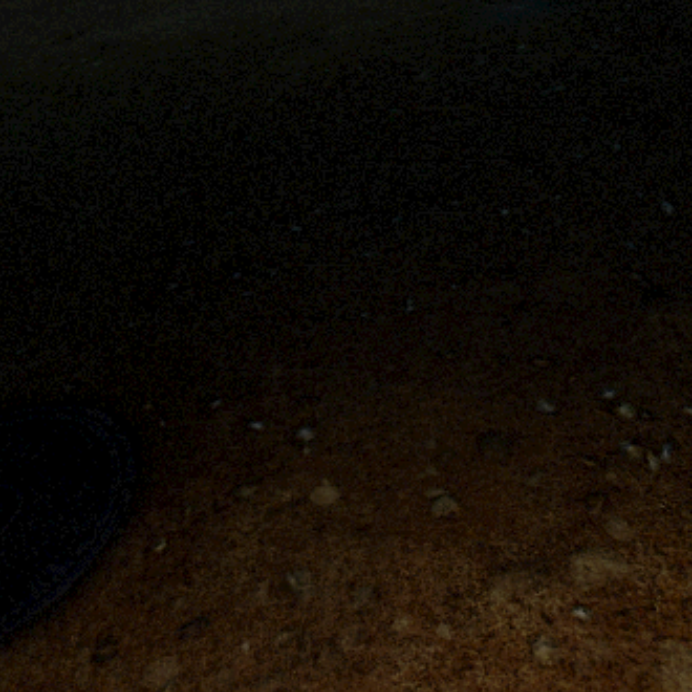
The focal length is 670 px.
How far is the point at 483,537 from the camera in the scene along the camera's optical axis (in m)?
1.58

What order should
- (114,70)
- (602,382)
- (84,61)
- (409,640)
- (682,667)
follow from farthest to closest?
(84,61) > (114,70) > (602,382) > (409,640) > (682,667)

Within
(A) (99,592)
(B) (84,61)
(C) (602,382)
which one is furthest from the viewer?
(B) (84,61)

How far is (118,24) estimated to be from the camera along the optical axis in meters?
8.28

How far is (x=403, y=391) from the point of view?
2012 millimetres

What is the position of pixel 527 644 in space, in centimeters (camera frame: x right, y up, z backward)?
(34, -56, -137)

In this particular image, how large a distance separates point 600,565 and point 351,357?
963 mm

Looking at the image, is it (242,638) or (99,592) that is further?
(99,592)

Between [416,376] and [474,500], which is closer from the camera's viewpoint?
[474,500]

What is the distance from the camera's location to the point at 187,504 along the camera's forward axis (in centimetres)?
182

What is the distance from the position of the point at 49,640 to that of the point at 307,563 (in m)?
0.62

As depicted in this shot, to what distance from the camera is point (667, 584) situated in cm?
142

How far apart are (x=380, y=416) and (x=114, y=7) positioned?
9.92m

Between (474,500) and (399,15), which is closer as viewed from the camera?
(474,500)

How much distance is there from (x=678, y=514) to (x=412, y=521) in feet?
1.91

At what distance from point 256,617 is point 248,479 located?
0.41 m

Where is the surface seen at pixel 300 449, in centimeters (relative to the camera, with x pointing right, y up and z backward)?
(-13, -28, -191)

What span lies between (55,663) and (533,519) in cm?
112

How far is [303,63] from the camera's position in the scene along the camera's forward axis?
4.92m

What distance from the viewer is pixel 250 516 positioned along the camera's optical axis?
1.75 metres

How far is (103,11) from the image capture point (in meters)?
9.42

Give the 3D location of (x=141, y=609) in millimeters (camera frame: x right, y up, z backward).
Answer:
(-478, -601, -1603)

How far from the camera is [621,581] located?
144 centimetres
